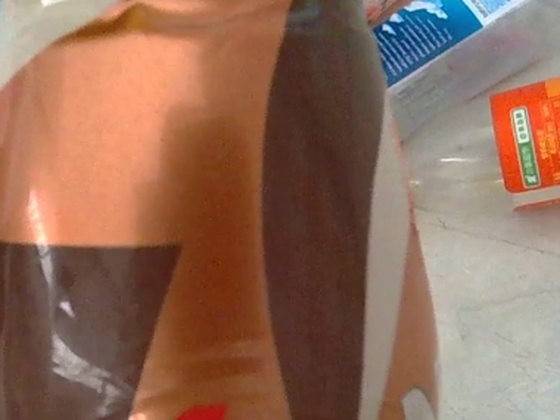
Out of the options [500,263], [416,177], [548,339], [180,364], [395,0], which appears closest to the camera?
[180,364]

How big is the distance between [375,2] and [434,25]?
60 millimetres

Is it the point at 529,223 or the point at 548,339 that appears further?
the point at 529,223

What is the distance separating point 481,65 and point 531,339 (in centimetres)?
14.5

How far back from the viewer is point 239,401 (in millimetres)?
51

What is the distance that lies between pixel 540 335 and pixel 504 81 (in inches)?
5.80

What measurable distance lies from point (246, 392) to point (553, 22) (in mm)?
333

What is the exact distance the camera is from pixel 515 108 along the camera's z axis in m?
0.280

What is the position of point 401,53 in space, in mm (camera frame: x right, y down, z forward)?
(62, -81, 320)

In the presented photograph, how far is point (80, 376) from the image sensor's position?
5.1cm

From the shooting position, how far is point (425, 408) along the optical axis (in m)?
0.063

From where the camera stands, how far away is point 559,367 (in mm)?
280

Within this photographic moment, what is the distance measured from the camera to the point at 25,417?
0.051 meters

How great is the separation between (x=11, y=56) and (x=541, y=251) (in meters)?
0.296

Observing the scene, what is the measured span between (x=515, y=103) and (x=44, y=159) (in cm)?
26.5

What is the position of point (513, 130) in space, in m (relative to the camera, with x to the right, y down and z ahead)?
(0.103, -0.035, 0.276)

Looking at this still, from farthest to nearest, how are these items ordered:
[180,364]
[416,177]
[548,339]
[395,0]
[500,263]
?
[395,0], [416,177], [500,263], [548,339], [180,364]

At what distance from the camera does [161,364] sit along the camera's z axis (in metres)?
0.050

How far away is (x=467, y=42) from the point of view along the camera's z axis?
313mm

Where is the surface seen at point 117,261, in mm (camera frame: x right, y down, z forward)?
(-15, 5, 52)

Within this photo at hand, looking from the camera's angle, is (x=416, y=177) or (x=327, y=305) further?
(x=416, y=177)

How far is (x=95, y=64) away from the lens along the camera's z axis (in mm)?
54

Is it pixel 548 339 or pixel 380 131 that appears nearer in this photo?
pixel 380 131
